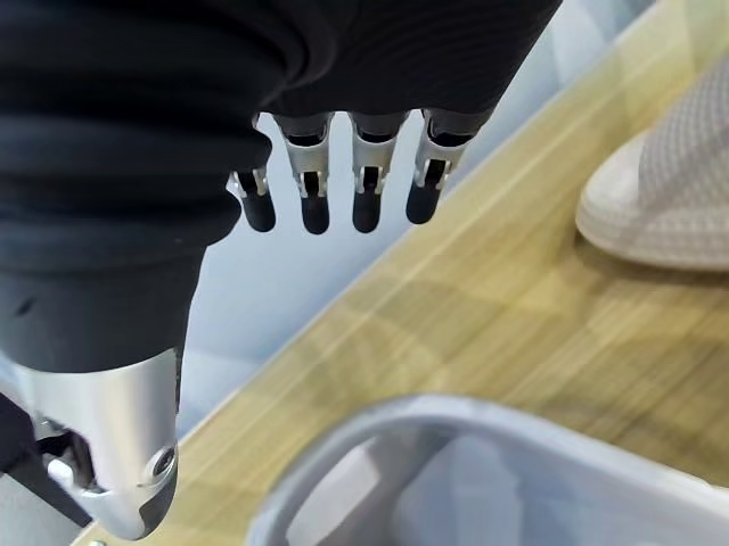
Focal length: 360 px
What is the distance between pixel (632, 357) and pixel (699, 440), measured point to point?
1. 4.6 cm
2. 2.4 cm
1.
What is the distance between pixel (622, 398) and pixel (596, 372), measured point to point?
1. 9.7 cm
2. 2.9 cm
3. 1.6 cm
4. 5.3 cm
3.
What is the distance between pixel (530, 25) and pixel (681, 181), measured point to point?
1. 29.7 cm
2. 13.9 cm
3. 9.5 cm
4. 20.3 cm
2.
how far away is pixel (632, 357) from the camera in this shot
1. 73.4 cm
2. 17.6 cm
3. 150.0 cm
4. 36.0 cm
2.
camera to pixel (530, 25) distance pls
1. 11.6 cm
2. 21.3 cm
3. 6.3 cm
3.
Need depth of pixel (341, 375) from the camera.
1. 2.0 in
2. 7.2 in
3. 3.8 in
2.
